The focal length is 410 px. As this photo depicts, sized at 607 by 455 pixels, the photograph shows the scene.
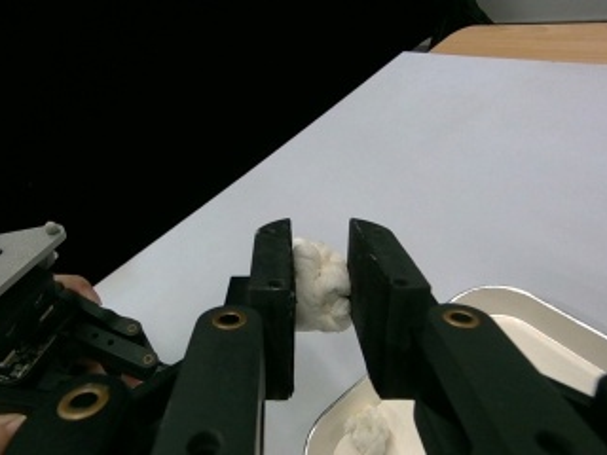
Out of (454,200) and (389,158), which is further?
(389,158)

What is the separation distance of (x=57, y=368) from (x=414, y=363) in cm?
18.3

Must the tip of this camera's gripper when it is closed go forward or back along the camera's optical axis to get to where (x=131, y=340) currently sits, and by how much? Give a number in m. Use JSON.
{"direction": "forward", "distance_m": 0.102}

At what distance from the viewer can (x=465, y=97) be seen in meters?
0.409

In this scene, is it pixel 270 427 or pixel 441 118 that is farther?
pixel 441 118

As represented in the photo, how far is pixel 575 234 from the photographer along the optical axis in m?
0.251

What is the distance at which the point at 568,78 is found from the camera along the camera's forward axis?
0.357 meters

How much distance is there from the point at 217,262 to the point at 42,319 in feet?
0.725

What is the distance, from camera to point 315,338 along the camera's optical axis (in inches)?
11.18

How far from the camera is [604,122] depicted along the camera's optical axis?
0.999ft

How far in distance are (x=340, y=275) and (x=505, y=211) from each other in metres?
0.231

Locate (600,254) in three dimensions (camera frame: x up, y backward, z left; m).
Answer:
(-0.015, -0.236, -0.165)

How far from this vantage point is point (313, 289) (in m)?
0.094

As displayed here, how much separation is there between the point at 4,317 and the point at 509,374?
18.5 centimetres

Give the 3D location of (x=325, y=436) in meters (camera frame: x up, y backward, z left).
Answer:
(-0.111, -0.219, -0.011)

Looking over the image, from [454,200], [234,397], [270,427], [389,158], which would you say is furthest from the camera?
[389,158]

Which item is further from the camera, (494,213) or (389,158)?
(389,158)

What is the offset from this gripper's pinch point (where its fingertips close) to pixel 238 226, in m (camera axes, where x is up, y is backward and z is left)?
(0.007, -0.319, 0.073)

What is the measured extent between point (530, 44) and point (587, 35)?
0.162 feet

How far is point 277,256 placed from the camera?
0.089m

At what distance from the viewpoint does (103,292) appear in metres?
0.459

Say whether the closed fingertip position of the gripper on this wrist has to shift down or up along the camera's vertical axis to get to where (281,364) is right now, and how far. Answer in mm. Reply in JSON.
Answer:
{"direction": "down", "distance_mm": 20}

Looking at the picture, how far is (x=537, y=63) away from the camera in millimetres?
394

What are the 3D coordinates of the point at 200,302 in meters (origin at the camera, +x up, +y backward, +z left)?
(-0.068, -0.368, 0.094)

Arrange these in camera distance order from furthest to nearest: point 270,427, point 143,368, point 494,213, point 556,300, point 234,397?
point 494,213, point 270,427, point 556,300, point 143,368, point 234,397

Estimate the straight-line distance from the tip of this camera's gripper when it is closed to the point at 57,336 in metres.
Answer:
0.151

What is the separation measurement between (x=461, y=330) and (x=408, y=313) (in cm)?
1.1
